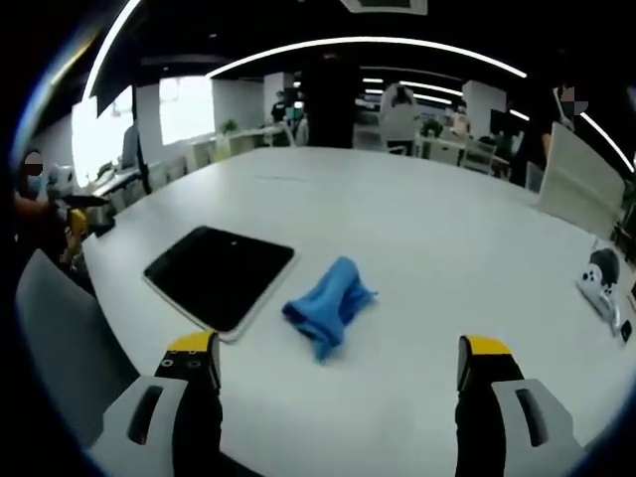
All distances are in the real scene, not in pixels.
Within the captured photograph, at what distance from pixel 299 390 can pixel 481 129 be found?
4639 mm

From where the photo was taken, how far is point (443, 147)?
7.622 ft

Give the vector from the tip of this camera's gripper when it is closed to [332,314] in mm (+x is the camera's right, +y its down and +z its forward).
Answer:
(-9, 7, 48)

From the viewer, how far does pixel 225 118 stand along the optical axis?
453.0 cm

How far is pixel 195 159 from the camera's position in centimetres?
372.3

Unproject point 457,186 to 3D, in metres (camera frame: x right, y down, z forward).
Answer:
(0.443, -0.196, 0.614)

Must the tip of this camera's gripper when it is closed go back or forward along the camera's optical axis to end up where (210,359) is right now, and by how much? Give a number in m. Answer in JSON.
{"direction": "back", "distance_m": 0.053}

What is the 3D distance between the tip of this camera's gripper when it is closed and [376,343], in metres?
0.074

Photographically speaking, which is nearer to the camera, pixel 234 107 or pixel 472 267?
pixel 472 267

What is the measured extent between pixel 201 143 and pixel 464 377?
5.254 meters

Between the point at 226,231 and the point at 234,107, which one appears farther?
the point at 234,107

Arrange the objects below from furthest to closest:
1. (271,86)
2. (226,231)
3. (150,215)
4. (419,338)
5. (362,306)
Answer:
(271,86), (150,215), (226,231), (362,306), (419,338)

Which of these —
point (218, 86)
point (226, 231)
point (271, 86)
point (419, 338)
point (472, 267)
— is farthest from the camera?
point (271, 86)

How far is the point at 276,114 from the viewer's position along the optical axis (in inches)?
160.28

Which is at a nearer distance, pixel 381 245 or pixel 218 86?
pixel 381 245

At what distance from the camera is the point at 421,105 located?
3712 mm

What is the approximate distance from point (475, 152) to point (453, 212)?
8.921 feet

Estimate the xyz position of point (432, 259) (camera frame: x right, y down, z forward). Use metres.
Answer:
(0.152, 0.025, 0.284)

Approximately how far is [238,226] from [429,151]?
2.856 meters

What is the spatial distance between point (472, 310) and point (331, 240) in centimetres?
22.6

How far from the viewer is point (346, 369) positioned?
159mm

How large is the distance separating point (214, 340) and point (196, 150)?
16.707 ft

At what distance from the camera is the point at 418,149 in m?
2.490

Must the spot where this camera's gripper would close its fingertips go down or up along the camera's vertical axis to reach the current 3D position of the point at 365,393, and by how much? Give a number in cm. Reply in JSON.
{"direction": "down", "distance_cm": 6.8}

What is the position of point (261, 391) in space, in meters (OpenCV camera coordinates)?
(-0.057, 0.124, 0.137)

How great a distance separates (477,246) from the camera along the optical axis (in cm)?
31.1

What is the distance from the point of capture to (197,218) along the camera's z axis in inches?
15.73
